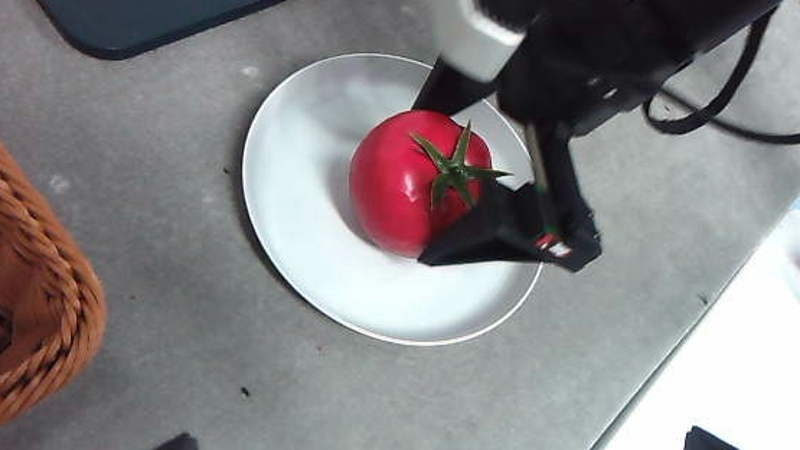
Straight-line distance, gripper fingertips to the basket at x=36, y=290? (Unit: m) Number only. 0.211
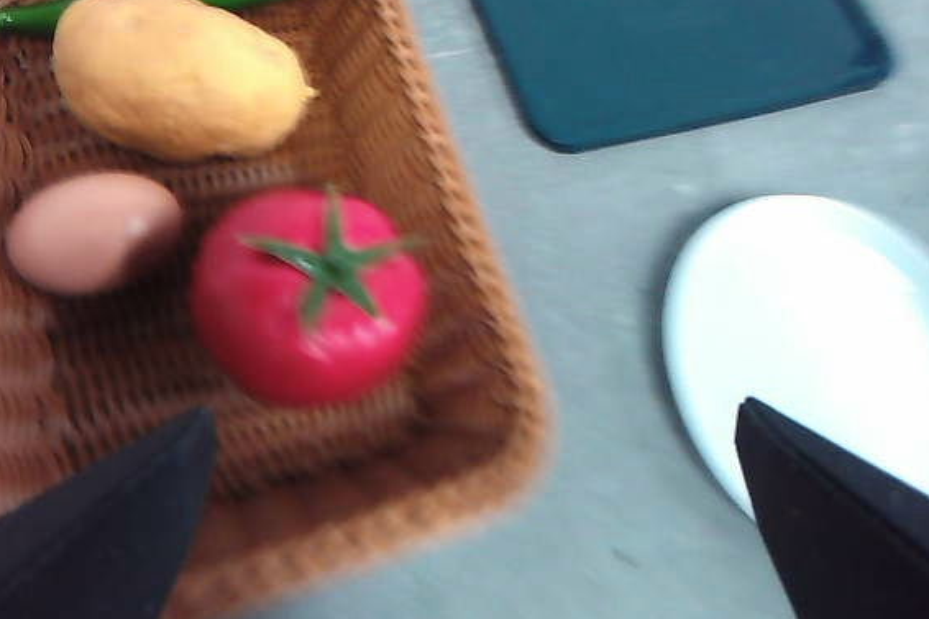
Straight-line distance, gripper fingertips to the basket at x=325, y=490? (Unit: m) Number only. 0.171
